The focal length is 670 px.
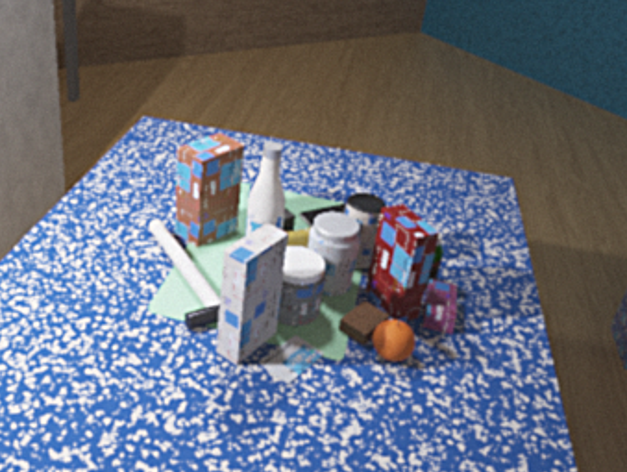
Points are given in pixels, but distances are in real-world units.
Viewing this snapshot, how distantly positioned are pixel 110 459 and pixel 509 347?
0.616m

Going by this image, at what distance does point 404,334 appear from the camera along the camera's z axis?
39.14 inches

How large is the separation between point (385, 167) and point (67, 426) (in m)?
0.949

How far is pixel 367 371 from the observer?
99.6 centimetres

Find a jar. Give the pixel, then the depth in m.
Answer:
(302, 287), 1.006 m

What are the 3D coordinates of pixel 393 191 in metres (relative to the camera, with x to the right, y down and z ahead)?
(0.166, -0.095, 1.459)

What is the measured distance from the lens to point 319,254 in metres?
1.083

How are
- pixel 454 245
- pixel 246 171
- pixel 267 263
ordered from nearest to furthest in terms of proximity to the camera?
pixel 267 263
pixel 454 245
pixel 246 171

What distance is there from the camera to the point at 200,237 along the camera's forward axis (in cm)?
118.1

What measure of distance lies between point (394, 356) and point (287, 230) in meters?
0.343

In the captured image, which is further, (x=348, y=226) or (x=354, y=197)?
(x=354, y=197)

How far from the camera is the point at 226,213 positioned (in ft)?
3.964

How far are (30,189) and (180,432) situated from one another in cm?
160.9

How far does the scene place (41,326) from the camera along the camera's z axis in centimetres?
96.6

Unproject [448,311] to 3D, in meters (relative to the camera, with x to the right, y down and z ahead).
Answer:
(0.204, 0.115, 1.085)

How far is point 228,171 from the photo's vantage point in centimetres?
115.8

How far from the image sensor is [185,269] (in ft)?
3.591

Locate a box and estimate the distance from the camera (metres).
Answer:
(441, 306), 1.095 metres

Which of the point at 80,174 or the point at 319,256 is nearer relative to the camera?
the point at 319,256
